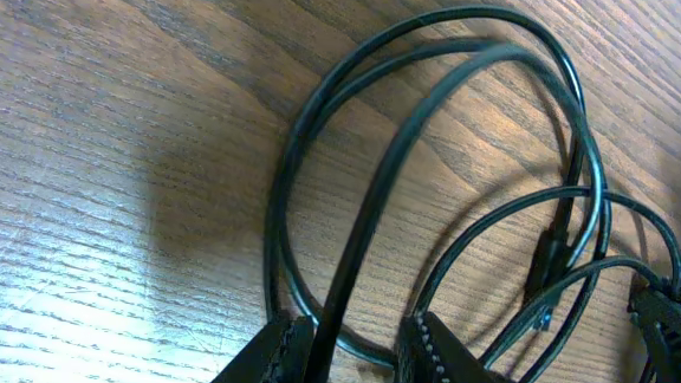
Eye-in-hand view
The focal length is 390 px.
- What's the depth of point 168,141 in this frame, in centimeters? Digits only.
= 11.6
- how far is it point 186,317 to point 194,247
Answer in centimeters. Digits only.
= 2.2
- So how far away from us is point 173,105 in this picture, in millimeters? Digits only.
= 116
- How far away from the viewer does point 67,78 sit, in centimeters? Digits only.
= 10.7
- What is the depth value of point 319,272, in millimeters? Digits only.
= 134
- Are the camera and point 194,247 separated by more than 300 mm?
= no
